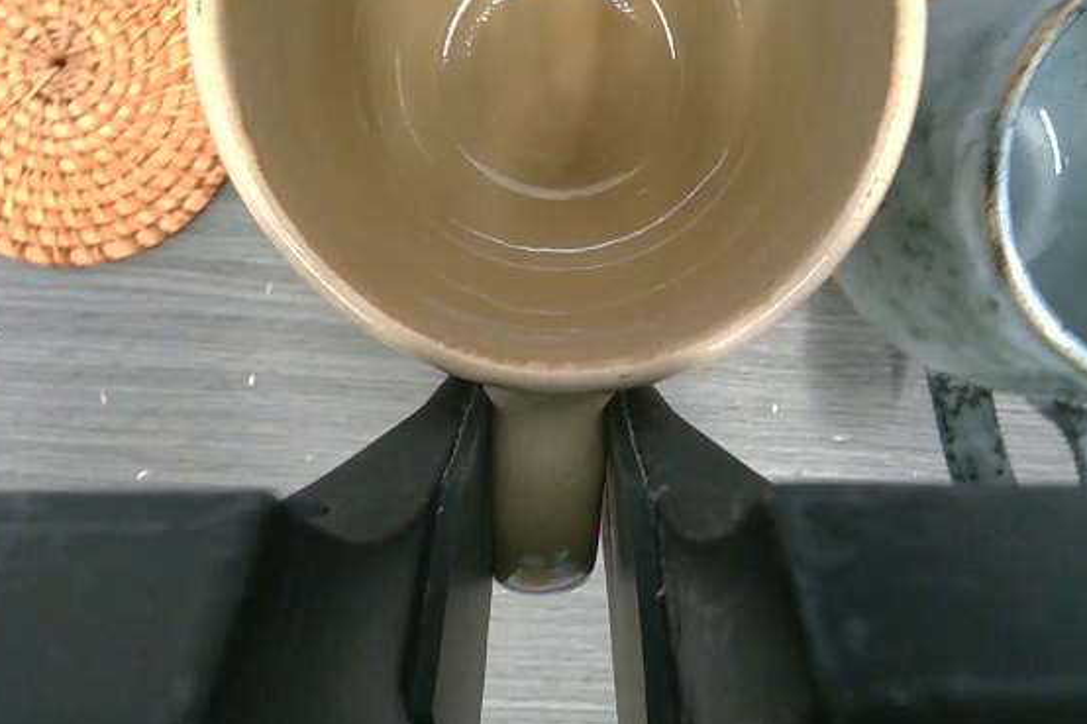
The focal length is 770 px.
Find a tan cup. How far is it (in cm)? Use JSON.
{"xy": [560, 61], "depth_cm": 15.3}
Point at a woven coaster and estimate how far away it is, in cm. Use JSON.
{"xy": [81, 155], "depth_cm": 21.0}
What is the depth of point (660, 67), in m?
0.148
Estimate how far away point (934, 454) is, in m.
0.231
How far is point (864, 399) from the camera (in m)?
0.229
